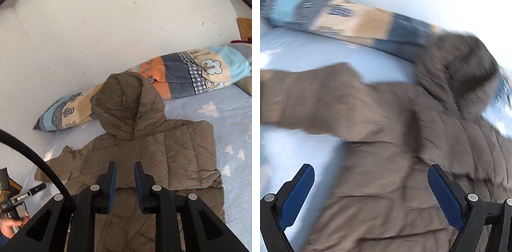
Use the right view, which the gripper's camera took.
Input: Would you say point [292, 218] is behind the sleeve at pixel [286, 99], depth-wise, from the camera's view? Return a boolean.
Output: False
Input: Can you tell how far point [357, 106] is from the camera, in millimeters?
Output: About 249mm.
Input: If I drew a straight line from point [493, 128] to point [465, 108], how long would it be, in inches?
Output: About 5.8in.
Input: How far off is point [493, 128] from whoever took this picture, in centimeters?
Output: About 43.0cm.
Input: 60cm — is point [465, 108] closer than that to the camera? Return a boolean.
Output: True
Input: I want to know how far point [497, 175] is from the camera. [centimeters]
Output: About 28.8cm.
